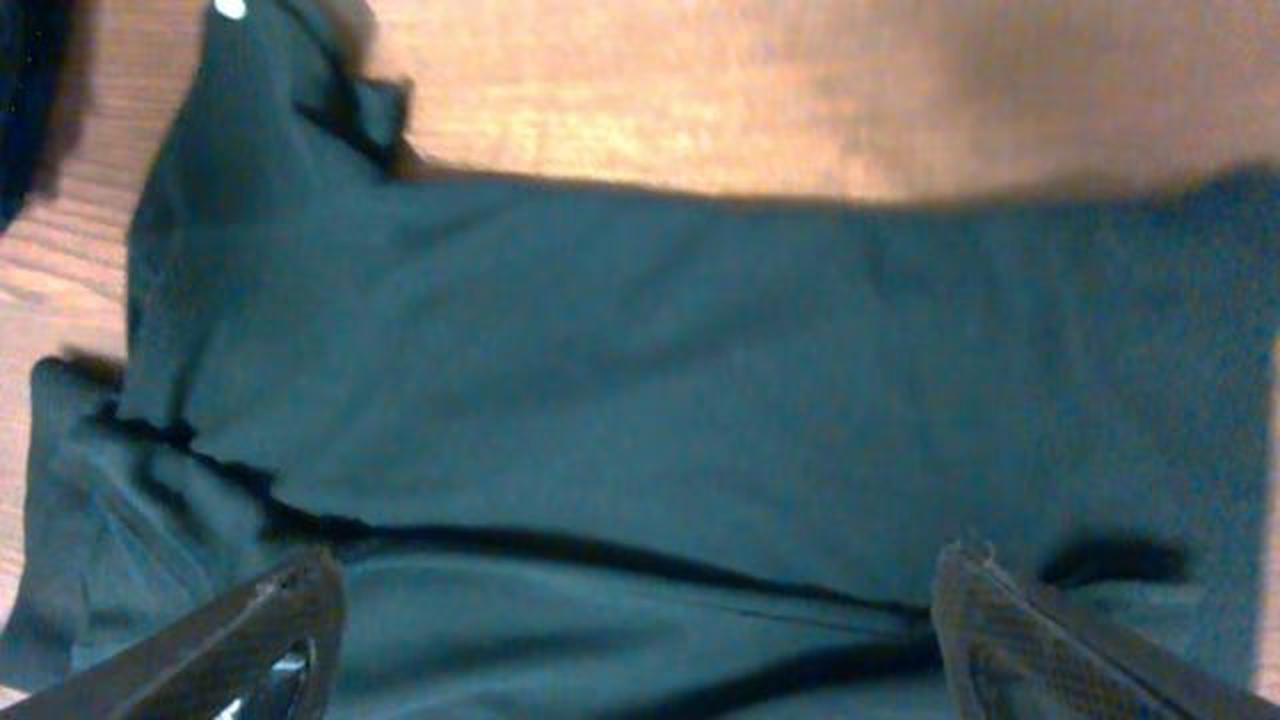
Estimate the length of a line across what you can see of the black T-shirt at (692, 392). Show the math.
Actual span ≈ 53.3 cm
Edge pixels: (128, 341), (1266, 445)
Span in the image = √((1266 - 128)² + (445 - 341)²) = 1143 px
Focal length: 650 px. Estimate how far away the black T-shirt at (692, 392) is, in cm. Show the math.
Distance = focal length × actual span / span in the image = 650 × 53.3 / 1143 = 30.3 cm
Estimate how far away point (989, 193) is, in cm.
25.8
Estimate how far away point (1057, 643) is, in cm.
6.8
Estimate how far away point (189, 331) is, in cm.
36.0
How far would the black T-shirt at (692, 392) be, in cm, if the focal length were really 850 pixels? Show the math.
Distance = focal length × actual span / span in the image = 850 × 53.3 / 1143 = 39.6 cm
